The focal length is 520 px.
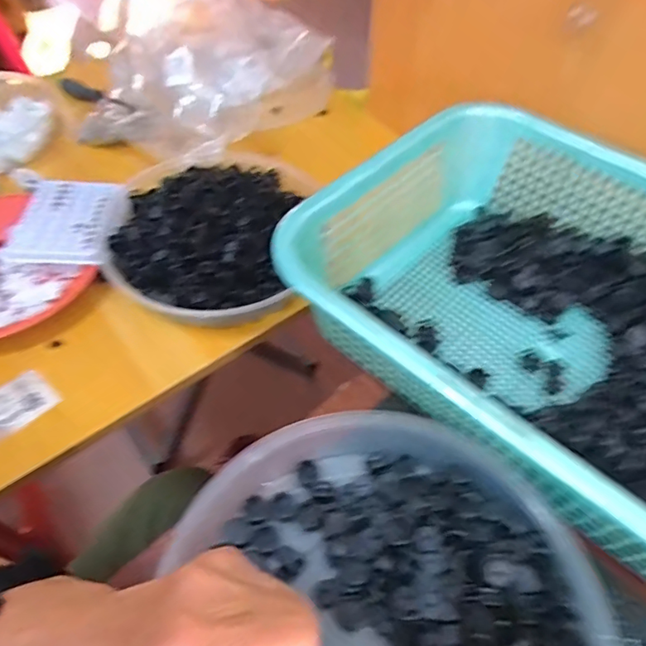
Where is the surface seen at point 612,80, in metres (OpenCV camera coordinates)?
(0.254, -0.212, 0.459)

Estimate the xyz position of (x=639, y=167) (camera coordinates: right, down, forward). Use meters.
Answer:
(0.272, -0.133, 0.450)

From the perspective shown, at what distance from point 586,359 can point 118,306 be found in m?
0.41

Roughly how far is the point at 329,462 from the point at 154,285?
0.24 meters

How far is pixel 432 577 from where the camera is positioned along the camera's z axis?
0.30 metres

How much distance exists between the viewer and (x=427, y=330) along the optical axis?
438 mm

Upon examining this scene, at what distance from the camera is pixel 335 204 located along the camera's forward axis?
16.25 inches

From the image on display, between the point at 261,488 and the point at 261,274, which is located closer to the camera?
the point at 261,488

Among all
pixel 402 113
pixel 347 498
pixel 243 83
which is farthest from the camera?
pixel 243 83

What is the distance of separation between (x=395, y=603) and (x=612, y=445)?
0.17 meters

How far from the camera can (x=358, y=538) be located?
1.024 ft

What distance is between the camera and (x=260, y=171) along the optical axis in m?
0.57

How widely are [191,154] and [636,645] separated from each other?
1.887 ft

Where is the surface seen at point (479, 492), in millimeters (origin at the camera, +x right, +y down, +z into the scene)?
(100, 108, 335)

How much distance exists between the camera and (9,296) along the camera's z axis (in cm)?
50.7

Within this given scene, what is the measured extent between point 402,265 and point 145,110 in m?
0.41

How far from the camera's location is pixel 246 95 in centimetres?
70.4

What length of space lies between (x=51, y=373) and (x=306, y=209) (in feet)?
0.95

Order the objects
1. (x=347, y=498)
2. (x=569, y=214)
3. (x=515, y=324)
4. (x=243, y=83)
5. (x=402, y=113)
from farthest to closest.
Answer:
(x=243, y=83) → (x=402, y=113) → (x=569, y=214) → (x=515, y=324) → (x=347, y=498)

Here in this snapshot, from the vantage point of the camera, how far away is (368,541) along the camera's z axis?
0.31 meters

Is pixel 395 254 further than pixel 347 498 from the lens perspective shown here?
Yes

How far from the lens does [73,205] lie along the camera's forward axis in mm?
558

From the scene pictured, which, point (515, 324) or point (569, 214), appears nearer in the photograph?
point (515, 324)
